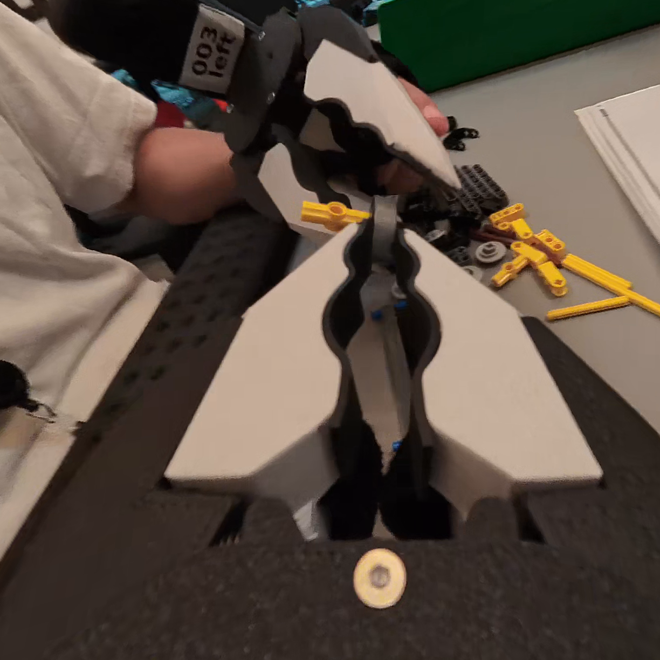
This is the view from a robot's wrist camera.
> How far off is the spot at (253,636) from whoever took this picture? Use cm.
5.1
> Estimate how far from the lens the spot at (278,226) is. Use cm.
36.3
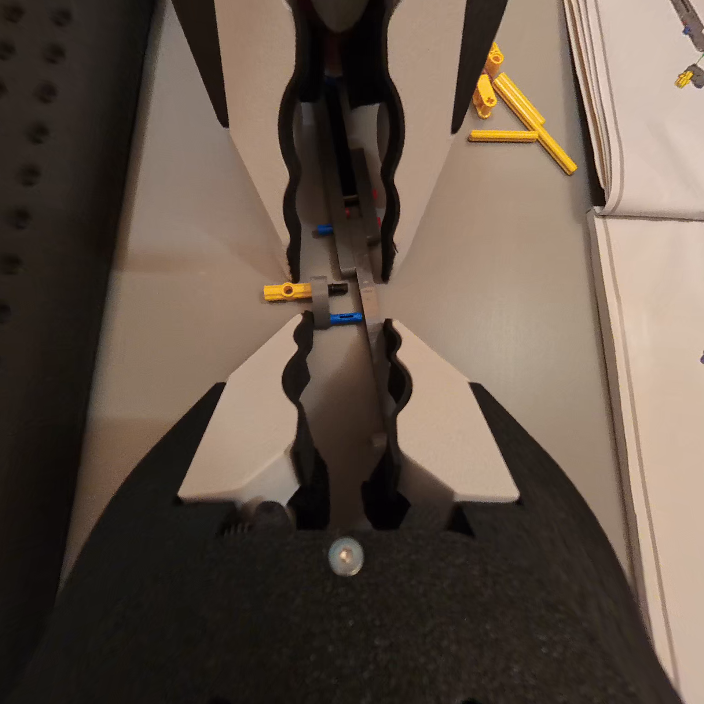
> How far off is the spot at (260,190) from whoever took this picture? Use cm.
12.0
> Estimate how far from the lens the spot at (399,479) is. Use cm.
7.3
